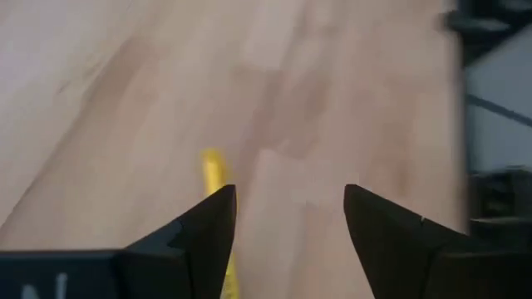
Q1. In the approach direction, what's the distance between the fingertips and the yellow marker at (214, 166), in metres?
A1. roughly 0.097 m

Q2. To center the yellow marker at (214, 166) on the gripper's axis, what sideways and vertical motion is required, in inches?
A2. 2.0 in to the left; 1.1 in down

